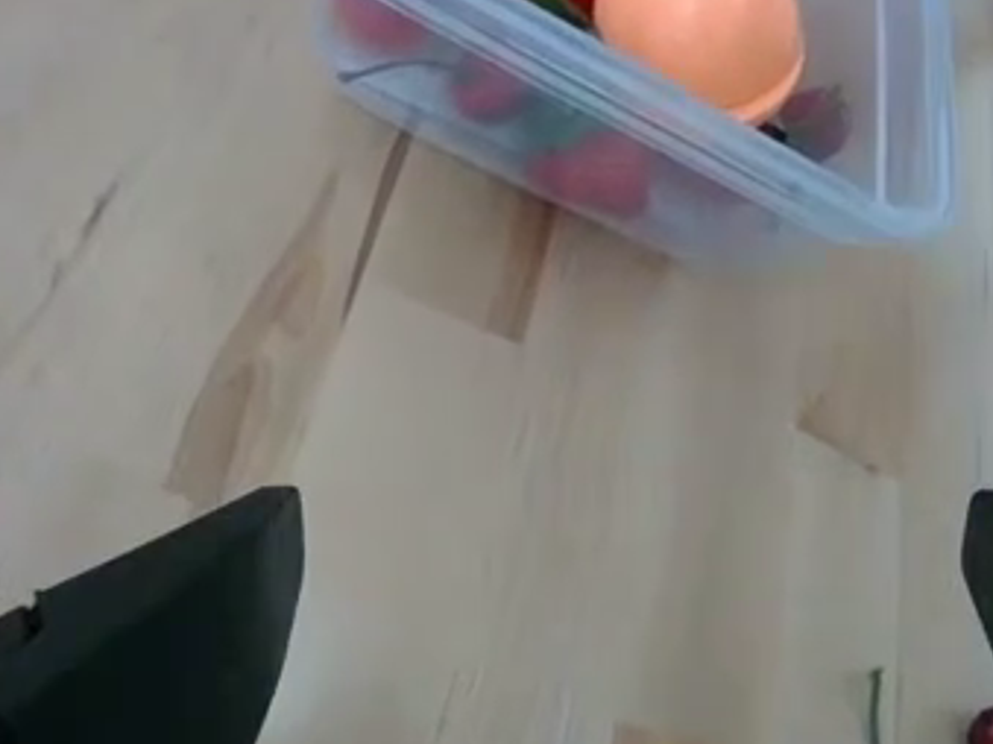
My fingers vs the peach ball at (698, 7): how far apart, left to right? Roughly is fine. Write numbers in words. one inch right
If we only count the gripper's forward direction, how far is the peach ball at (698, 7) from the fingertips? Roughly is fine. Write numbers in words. five inches
